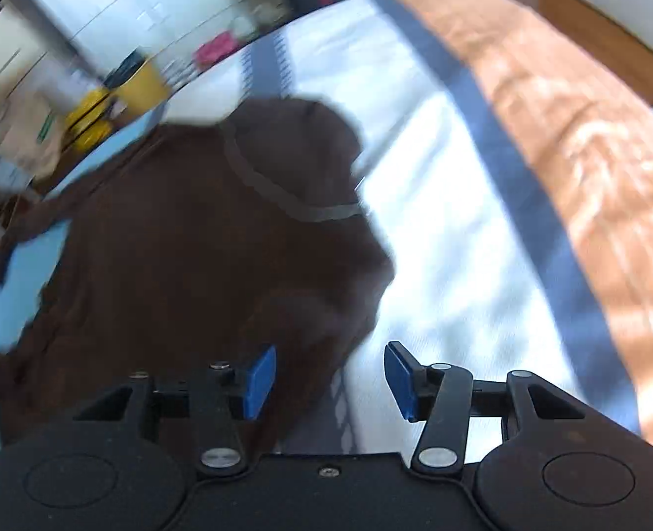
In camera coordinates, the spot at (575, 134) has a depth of 220 mm.
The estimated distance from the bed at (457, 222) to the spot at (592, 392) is 137 mm.
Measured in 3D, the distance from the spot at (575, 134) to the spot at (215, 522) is 305 mm.
